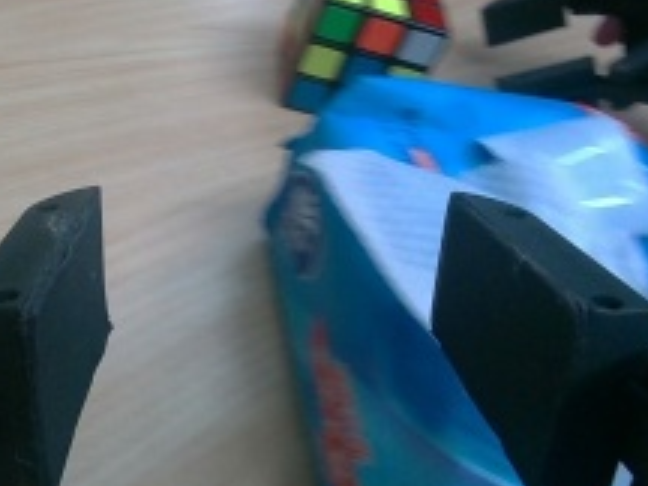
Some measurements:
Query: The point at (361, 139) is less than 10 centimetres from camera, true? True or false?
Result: false
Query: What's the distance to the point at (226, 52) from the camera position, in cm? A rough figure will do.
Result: 31 centimetres from the camera.
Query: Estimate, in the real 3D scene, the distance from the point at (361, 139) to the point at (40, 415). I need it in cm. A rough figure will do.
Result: Just about 14 centimetres.
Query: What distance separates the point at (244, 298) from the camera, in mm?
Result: Roughly 221 millimetres.
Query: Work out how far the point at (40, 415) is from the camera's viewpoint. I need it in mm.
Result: Its depth is about 65 millimetres.
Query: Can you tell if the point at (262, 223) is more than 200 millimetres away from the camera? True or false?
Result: true
